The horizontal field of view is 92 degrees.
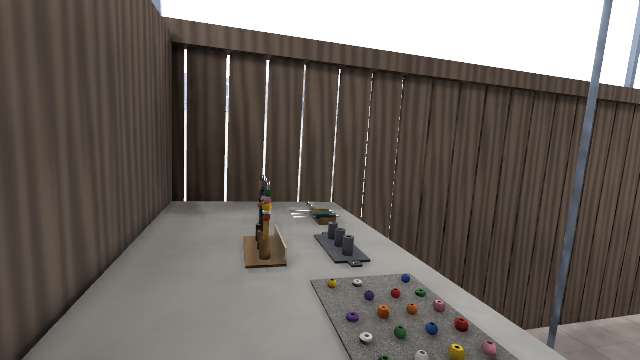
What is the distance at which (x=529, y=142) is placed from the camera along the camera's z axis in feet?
5.26

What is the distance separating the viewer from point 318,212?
97.7 centimetres

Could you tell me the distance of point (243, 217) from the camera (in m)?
0.95

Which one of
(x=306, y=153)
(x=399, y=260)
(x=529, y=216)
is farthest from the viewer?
(x=529, y=216)

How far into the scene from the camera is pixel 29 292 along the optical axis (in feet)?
1.17

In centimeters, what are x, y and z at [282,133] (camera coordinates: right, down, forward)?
(-15.3, -19.0, 125.8)

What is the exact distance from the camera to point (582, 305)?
6.201 ft

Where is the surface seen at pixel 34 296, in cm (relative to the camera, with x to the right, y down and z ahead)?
(-34.0, 13.9, 36.6)

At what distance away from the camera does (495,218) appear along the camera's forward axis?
1.61 m

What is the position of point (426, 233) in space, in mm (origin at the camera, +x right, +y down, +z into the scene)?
(524, 263, 1513)

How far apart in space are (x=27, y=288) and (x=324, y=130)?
1068 millimetres

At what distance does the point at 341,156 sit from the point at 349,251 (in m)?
0.72

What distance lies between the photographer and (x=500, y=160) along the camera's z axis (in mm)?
1571

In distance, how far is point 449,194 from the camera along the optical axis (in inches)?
59.72

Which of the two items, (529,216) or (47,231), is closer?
(47,231)

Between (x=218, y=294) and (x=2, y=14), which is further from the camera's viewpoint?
(x=218, y=294)

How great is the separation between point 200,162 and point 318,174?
477 millimetres

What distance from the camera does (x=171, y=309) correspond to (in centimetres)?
43.7

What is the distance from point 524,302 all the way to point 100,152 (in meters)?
2.12

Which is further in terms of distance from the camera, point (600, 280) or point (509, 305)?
point (600, 280)

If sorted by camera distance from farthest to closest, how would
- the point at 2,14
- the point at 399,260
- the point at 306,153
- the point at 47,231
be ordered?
1. the point at 306,153
2. the point at 399,260
3. the point at 47,231
4. the point at 2,14

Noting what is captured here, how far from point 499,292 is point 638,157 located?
119.5cm

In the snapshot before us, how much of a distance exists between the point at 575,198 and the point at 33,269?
189.8cm
